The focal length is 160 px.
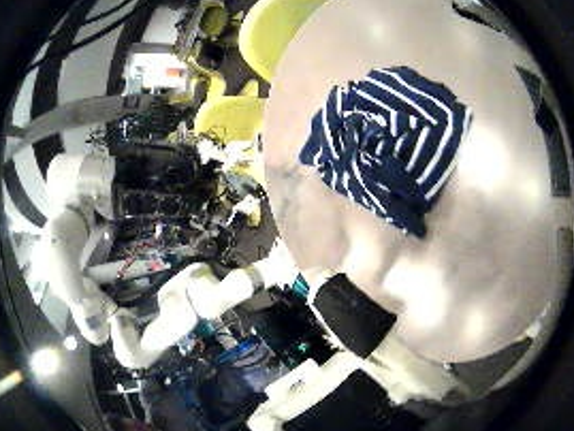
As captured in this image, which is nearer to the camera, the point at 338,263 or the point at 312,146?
the point at 312,146

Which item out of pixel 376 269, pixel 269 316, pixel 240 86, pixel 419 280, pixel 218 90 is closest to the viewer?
pixel 419 280

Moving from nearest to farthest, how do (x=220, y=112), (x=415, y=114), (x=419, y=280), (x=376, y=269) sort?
(x=415, y=114), (x=419, y=280), (x=376, y=269), (x=220, y=112)

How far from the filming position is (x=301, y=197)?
0.393 meters

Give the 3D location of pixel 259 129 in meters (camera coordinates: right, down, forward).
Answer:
(-0.176, -0.552, 0.938)

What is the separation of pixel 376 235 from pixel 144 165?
371mm

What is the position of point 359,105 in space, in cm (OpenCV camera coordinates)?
(11.2, -16.7, 20.1)

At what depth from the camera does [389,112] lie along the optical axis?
0.590 feet

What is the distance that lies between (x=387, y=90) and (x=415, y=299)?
354 mm

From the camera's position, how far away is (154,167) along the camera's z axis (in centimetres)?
14.8

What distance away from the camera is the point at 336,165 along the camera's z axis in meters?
0.207

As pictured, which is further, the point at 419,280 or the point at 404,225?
the point at 419,280

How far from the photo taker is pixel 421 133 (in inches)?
6.03

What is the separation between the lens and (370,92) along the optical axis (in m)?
0.183

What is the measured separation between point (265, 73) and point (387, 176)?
58.2 centimetres

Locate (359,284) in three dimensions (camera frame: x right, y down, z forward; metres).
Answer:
(0.155, 0.149, 0.313)

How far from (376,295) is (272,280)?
31.3 cm

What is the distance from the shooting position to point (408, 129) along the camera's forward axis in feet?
0.546

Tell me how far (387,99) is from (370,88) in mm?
32

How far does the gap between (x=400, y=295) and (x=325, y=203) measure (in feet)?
0.799

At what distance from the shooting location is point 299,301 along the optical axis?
55.2 centimetres

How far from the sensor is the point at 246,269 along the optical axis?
0.464 metres

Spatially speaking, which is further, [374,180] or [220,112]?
[220,112]
